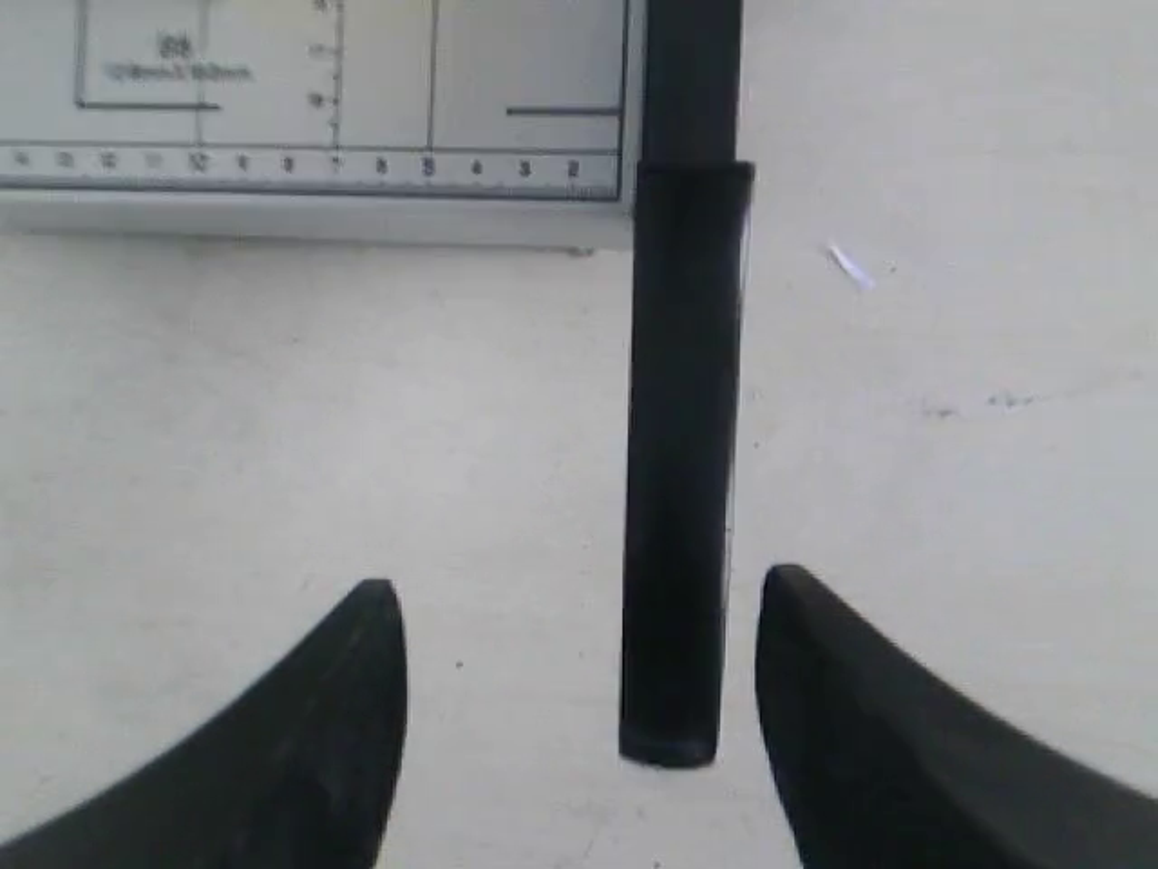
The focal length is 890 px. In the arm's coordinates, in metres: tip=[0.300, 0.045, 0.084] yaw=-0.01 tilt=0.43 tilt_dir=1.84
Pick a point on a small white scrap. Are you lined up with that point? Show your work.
Small white scrap: pixel (862, 279)
Spot straight below the gripper: (616, 546)
Error right in the picture ≈ 0.058 m
Error up in the picture ≈ 0.066 m
Picture right, in the arm's axes = (cos(yaw), sin(yaw)) = (cos(-0.01), sin(-0.01)) = (1.000, -0.010)
Picture up, in the arm's axes = (-sin(yaw), cos(yaw)) = (0.010, 1.000)
Move = error right · picture right + error up · picture up = 0.058 · (1.000, -0.010) + 0.066 · (0.010, 1.000) = (0.059, 0.065) m
Goal = tip + move = (0.300, 0.045) + (0.059, 0.065) = (0.359, 0.110) m
Length of the move = √(0.059² + 0.065²) = 0.088 m
Lined up (within 0.02 m)? 0.088 ≥ 0.02, so no
